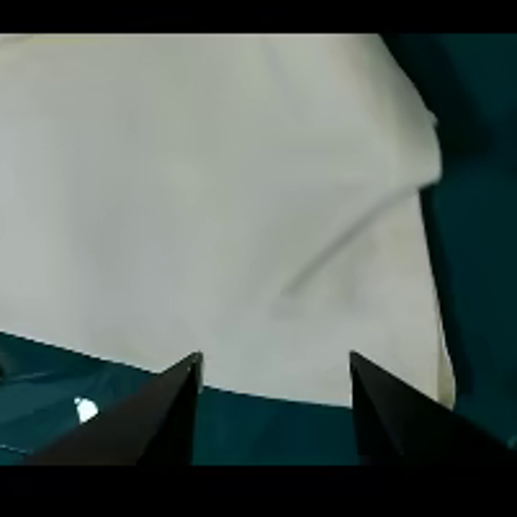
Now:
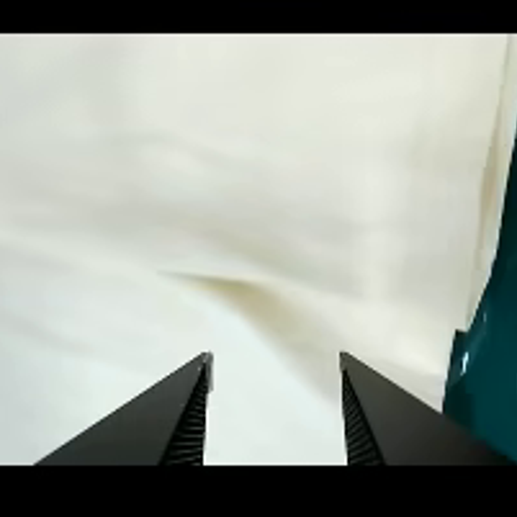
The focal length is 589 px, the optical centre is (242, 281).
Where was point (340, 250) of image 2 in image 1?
out of view
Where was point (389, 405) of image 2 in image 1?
on the gripper
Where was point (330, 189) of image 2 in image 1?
out of view
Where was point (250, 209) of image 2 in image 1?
out of view
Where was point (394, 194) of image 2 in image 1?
out of view
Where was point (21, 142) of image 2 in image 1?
out of view
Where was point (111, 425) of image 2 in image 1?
on the gripper
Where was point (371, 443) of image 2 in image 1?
on the gripper
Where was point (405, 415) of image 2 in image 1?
on the gripper
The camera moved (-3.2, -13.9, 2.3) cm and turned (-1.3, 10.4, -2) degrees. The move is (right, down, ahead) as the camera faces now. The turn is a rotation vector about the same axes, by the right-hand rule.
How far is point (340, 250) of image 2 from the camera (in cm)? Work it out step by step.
Match in image 1: out of view, so can't triangulate
Estimated depth ≈ 22.6 cm
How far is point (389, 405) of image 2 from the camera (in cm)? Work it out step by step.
Match in image 1: it moves with the camera, so can't triangulate
Estimated depth ≈ 13.6 cm
